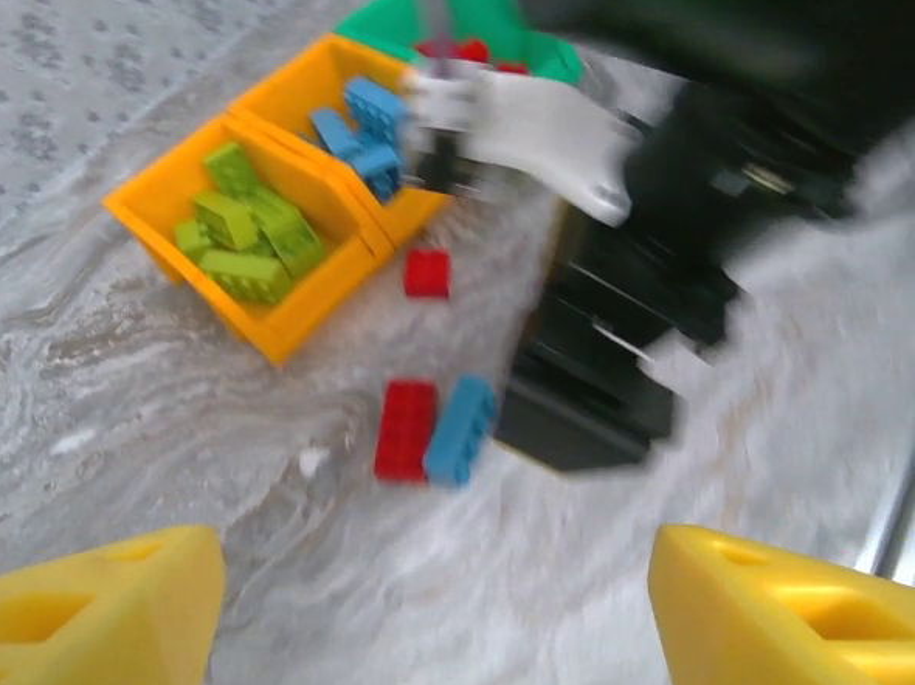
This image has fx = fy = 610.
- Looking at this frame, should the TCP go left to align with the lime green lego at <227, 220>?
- yep
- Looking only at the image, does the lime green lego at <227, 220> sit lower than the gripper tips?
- nope
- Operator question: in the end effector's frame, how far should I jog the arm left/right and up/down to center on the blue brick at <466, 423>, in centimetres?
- right: 1.9 centimetres, down: 13.4 centimetres
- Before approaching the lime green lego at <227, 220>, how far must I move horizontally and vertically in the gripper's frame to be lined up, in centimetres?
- left: 15.5 centimetres, down: 5.0 centimetres
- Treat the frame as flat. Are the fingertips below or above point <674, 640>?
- above
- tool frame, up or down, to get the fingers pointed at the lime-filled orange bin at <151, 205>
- down
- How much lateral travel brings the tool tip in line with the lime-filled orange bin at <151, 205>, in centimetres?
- left: 21.3 centimetres
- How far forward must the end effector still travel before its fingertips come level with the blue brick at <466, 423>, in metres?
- 0.234 metres
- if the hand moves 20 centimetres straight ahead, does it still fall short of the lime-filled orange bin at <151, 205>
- yep
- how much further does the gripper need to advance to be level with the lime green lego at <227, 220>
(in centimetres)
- 37.5 centimetres
